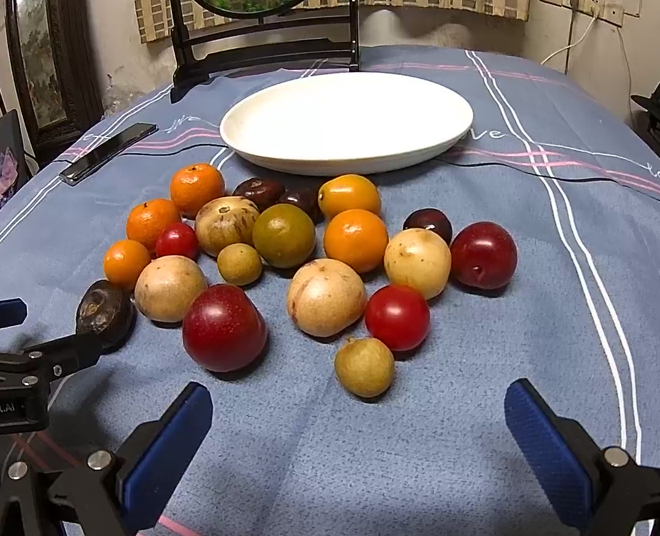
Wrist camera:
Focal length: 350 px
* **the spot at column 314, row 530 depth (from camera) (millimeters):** 105
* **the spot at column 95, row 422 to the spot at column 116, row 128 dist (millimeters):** 520
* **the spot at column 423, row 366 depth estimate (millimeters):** 159
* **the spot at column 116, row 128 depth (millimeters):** 482
